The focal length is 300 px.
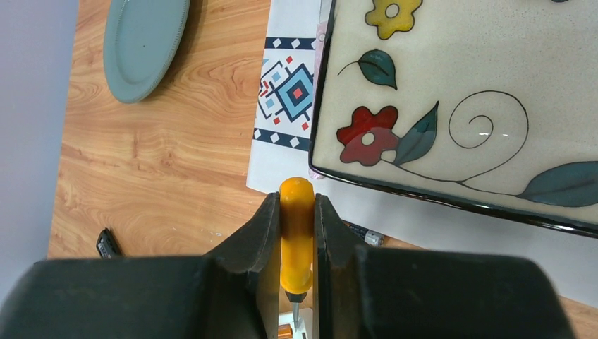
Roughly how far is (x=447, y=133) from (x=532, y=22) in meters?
0.064

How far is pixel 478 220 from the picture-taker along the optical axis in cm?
16.1

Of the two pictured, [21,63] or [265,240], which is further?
[21,63]

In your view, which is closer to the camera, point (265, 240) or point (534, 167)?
point (265, 240)

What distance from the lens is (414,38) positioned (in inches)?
7.12

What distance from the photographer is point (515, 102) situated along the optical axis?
0.149m

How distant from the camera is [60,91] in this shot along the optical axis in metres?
0.627

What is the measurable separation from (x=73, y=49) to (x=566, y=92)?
0.769 m

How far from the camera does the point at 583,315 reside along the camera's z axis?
139mm

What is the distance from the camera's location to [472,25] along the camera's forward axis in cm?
16.3

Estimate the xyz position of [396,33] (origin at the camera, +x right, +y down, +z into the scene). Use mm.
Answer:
(63, -83, 187)

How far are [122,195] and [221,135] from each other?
0.225m

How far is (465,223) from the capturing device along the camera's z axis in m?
0.165

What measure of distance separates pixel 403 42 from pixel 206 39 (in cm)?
23.0

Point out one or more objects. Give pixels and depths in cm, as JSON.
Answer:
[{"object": "orange-handled screwdriver", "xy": [297, 233], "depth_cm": 13.5}]

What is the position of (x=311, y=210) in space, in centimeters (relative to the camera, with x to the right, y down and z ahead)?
(0.7, 1.8, 13.2)

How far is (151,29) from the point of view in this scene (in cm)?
39.4

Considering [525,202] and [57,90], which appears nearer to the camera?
[525,202]
